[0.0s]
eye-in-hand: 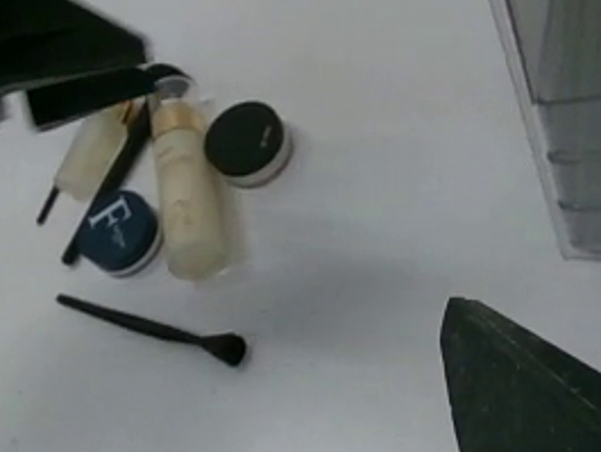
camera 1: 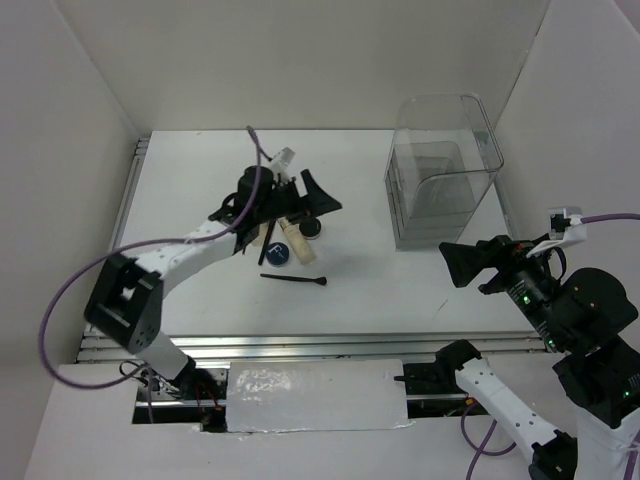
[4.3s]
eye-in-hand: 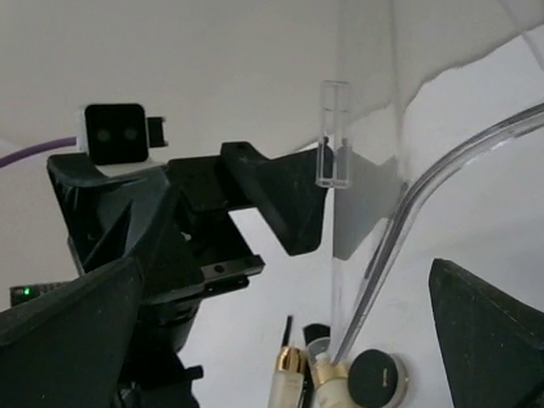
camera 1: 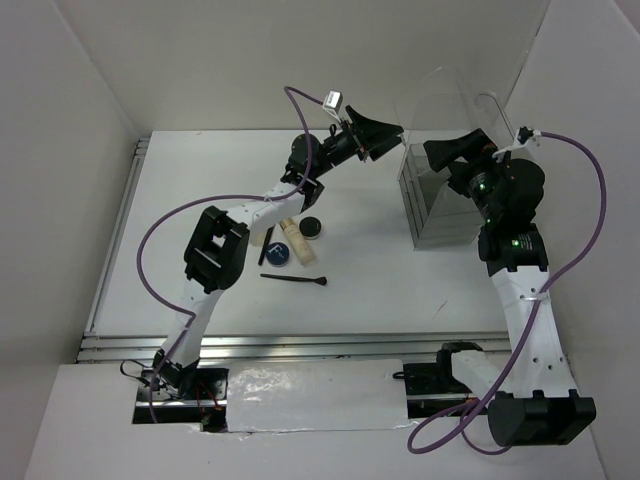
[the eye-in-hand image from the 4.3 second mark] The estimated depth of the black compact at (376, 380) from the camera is 0.529 m.
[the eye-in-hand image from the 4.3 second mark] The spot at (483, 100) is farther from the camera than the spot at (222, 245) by 0.299 m.
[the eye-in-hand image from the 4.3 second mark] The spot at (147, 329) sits 0.338 m from the camera.
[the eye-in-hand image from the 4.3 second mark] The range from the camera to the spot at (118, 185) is 0.247 m.
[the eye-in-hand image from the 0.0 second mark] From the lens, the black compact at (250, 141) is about 0.660 m away.
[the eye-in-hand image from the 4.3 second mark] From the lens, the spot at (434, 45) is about 0.647 m away.
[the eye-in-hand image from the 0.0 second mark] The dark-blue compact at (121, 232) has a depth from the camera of 0.663 m.
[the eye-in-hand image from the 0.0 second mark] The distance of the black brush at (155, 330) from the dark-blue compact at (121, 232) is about 0.081 m.
